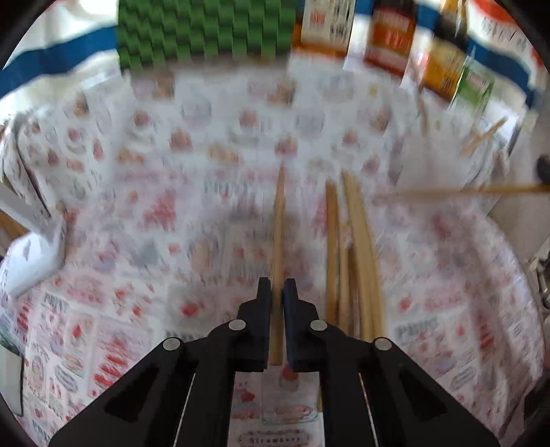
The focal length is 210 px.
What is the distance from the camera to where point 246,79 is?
6.99 inches

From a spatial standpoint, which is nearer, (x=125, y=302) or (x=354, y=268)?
(x=125, y=302)

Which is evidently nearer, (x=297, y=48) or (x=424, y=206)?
(x=297, y=48)

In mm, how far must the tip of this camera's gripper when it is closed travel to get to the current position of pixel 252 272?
39

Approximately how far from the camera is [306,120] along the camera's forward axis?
0.223 metres

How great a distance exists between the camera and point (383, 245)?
0.195 metres

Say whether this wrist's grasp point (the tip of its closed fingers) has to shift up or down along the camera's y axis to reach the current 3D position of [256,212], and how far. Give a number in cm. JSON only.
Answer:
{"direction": "up", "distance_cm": 5.2}

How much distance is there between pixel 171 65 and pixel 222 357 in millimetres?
248

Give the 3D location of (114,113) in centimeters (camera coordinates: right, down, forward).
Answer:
(-19.2, -14.0, 17.1)

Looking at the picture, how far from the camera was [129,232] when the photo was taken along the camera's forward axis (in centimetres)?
17.7

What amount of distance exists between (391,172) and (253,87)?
0.776 ft

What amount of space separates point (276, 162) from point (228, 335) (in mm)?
235

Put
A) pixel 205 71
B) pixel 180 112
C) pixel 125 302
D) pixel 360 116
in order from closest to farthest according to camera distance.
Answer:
1. pixel 125 302
2. pixel 205 71
3. pixel 180 112
4. pixel 360 116

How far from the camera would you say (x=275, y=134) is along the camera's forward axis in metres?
0.235

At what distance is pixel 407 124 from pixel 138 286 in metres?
0.359

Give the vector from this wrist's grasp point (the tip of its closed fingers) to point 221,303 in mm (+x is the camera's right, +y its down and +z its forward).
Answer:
(-38, 19, 14)

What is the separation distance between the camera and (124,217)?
0.622 ft

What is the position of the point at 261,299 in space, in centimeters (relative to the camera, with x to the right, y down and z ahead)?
(-0.6, 3.4, 9.8)

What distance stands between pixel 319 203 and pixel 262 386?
7.28 inches

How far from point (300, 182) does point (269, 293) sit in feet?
0.575

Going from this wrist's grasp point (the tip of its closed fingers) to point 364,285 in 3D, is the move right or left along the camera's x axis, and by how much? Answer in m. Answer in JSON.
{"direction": "right", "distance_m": 0.073}

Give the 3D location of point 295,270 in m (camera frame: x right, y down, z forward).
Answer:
(0.018, 0.033, 0.169)

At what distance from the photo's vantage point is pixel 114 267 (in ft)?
0.493

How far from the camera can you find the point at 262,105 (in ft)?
0.668

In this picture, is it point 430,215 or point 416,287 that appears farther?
point 430,215

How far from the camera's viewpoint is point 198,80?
0.170m

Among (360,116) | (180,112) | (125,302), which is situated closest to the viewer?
(125,302)
